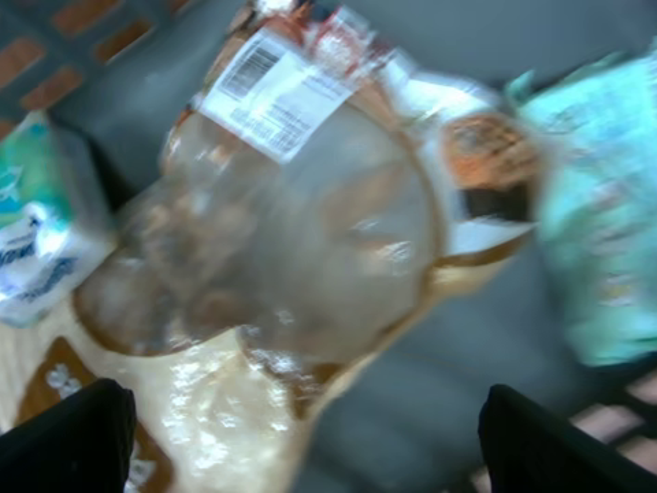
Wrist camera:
Input: Along the gripper's pointing direction, how far is the fingertip plane from the pale green packet near (639,206)?
Output: 85 mm.
Input: Tell me whether the hand should shift up or down, as the wrist camera sees it, to point at the pale green packet near (639,206).
Output: Up.
Input: Could you work out how far sideways the hand must move to line up with the pale green packet near (639,206)?
Output: Right by 127 mm.
